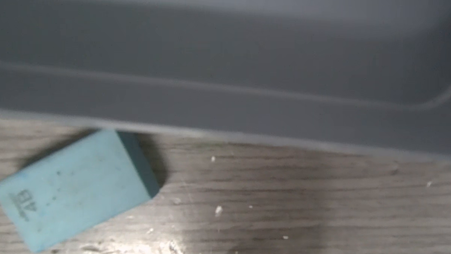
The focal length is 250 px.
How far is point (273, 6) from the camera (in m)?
0.07
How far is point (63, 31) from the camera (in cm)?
7.4
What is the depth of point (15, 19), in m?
0.07
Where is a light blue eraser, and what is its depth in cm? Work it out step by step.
Location: (93, 180)
Endpoints: (11, 220), (143, 155)
Span in the image = √((143 − 11)² + (220 − 155)²) = 147 px
True span ≈ 4.4 cm
Distance from the camera = focal length × true span ÷ span in the image = 250 × 4.4 ÷ 147 = 7.5 cm
